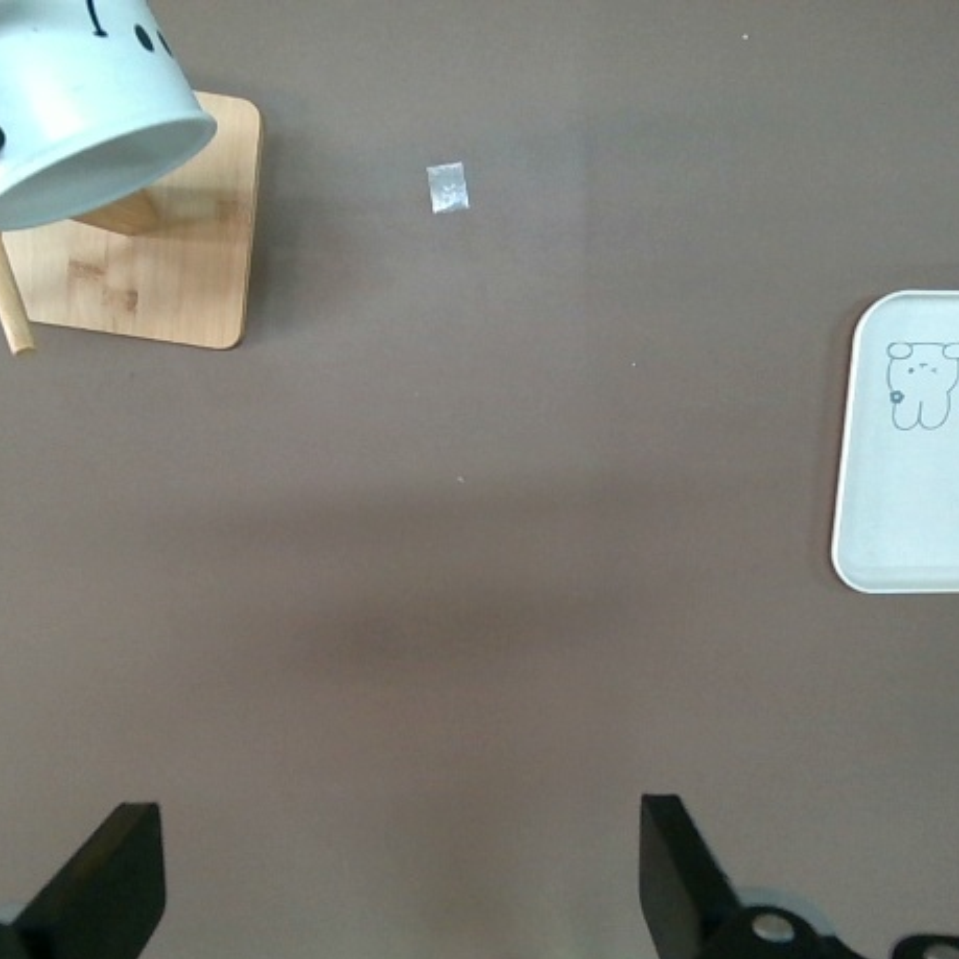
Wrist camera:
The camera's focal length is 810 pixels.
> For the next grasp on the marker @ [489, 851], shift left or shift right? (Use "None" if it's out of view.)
None
